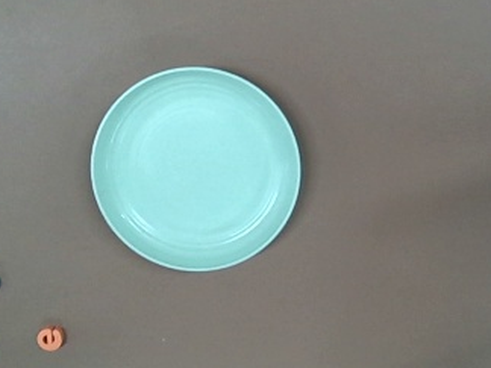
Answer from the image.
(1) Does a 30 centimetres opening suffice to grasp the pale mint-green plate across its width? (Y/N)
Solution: Y
